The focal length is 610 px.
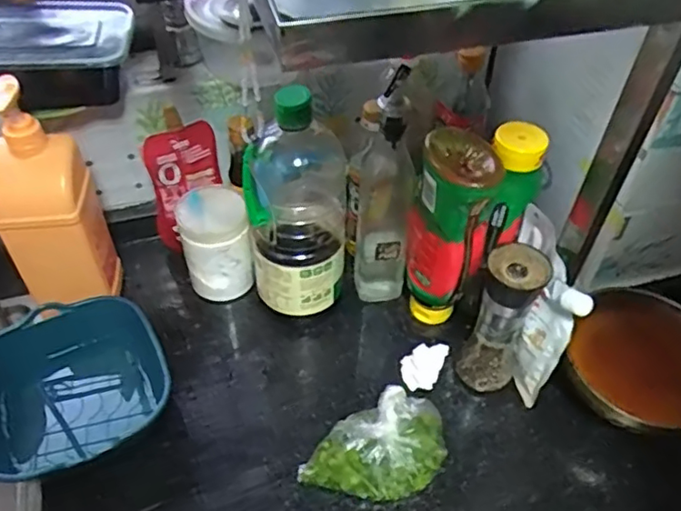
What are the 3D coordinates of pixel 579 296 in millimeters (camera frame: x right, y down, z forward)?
(220, 38, 559)

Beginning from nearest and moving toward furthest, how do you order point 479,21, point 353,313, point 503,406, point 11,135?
point 479,21, point 11,135, point 503,406, point 353,313

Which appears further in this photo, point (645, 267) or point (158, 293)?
point (158, 293)

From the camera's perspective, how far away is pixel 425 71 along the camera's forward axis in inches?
31.26

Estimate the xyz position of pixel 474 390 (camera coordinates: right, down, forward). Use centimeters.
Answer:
(15.1, 15.3, 68.7)

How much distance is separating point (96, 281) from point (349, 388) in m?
0.331

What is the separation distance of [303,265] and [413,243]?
0.128 metres

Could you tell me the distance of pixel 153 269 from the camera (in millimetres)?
827

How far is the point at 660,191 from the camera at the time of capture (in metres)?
0.630

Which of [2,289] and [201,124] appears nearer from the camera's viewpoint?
[201,124]

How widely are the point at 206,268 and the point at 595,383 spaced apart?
0.462m

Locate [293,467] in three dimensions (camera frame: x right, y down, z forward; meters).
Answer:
(-0.048, 0.215, 0.614)

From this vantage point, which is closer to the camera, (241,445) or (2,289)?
(241,445)

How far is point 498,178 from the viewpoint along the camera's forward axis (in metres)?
0.577

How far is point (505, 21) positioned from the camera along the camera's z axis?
358 mm

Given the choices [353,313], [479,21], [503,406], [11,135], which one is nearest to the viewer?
[479,21]

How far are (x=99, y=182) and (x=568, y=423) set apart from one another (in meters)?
0.633

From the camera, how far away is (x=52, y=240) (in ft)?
2.134

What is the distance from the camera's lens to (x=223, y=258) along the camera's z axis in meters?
0.712

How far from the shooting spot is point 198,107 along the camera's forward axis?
747 mm

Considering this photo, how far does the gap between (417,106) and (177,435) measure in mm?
520

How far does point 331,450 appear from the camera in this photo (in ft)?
1.967

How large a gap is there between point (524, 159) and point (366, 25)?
313 mm
